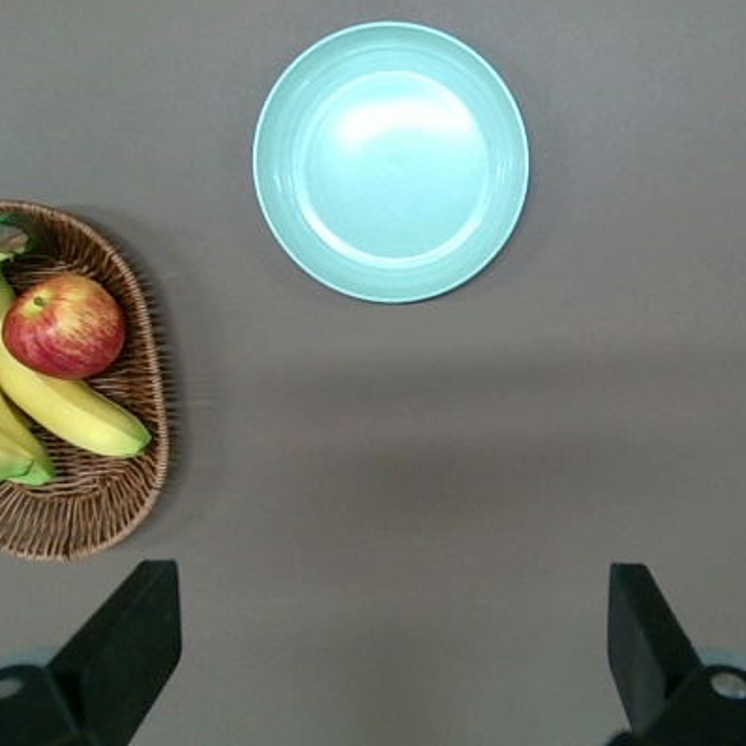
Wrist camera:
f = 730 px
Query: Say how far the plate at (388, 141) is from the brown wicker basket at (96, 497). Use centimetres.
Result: Around 36.3cm, point to point.
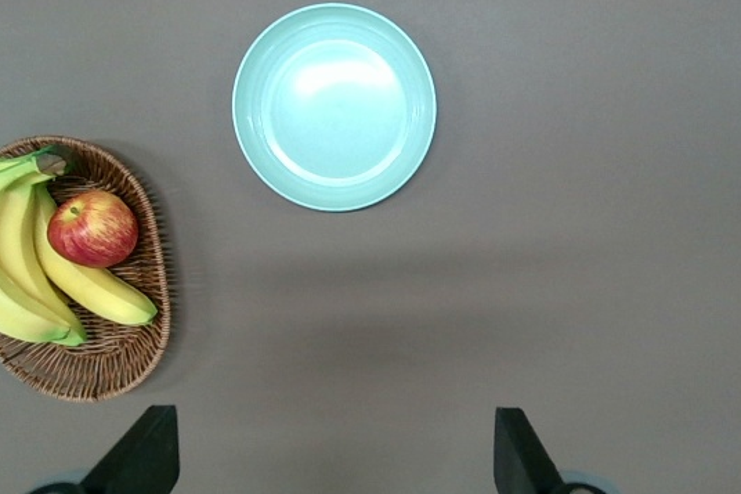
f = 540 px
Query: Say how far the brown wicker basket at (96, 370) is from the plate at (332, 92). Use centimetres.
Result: Around 39.0cm, point to point.
